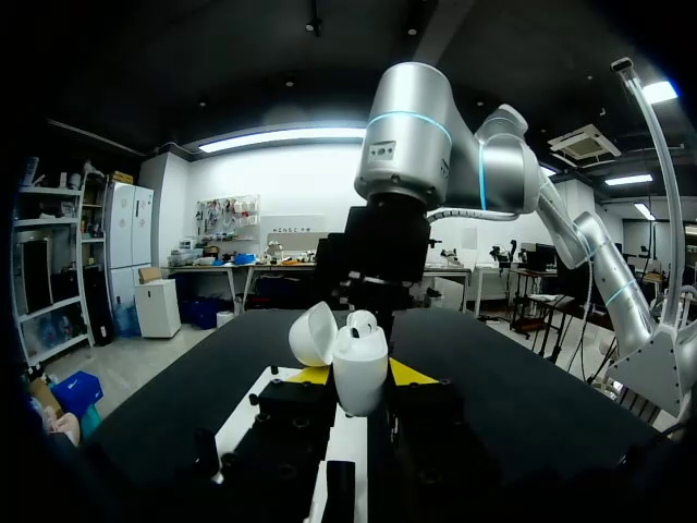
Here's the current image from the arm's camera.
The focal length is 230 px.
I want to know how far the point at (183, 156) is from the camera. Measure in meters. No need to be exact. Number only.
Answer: 2.52
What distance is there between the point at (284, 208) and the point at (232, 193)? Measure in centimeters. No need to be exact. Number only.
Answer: 92
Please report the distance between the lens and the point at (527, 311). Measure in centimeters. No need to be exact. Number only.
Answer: 276
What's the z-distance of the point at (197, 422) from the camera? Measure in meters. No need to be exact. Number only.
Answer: 0.18
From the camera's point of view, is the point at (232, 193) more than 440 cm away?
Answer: no
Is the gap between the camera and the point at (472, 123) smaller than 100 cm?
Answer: no
